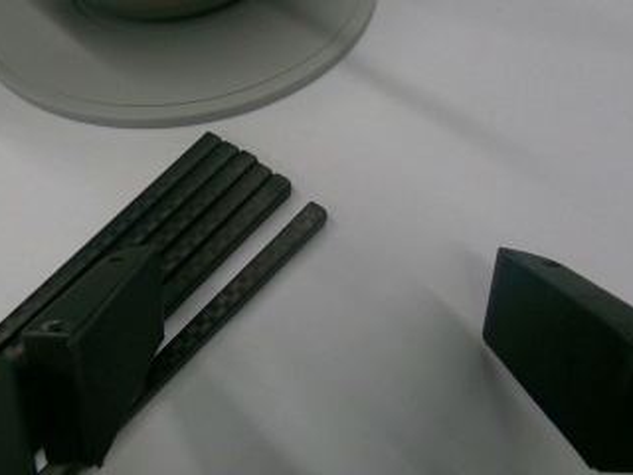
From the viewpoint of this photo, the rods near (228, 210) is twelve centimetres away.
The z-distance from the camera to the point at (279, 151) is thirteen centimetres.
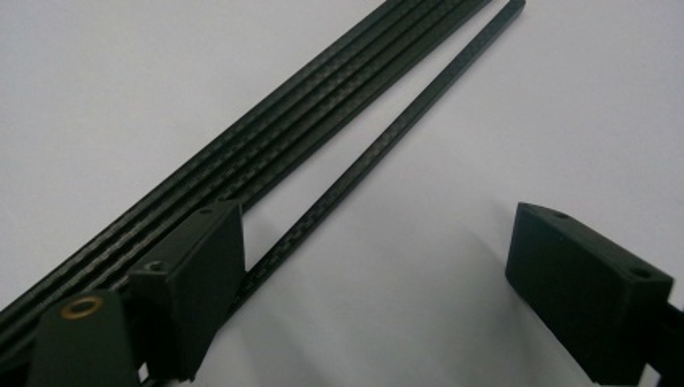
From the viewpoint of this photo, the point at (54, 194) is twelve centimetres away.
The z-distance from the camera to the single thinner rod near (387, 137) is twelve centimetres.
